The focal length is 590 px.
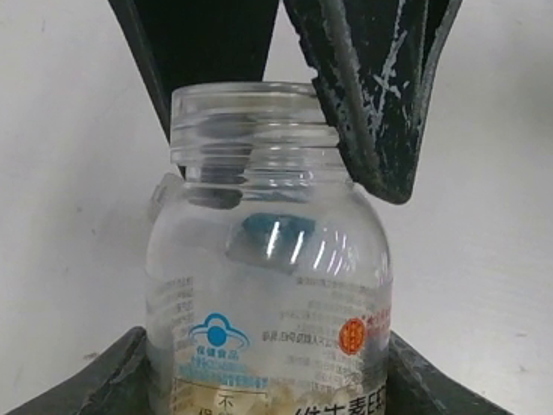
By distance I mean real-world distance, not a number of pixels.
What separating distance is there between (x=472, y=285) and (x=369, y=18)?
0.24 meters

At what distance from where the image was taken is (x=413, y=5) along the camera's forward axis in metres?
0.10

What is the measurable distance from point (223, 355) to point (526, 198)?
0.28 m

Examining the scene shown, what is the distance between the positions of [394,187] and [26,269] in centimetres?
25.9

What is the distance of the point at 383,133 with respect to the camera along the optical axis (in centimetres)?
10.2

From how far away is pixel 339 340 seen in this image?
0.10 m

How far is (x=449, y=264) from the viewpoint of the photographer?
316 millimetres

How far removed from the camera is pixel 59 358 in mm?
286

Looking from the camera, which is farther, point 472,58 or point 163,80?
point 472,58

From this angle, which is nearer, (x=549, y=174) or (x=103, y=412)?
(x=103, y=412)

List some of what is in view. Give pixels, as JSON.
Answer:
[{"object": "clear pill bottle", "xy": [268, 356]}]

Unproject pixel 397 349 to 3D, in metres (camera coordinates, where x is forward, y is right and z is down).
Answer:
(0.121, 0.025, 0.030)

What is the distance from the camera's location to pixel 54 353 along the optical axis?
287 mm

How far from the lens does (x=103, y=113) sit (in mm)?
363

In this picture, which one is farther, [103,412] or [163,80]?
[163,80]

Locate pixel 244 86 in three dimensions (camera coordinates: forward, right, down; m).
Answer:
(0.105, -0.006, -0.021)

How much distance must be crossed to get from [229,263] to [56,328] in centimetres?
22.4

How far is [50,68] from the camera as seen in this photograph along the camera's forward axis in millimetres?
380
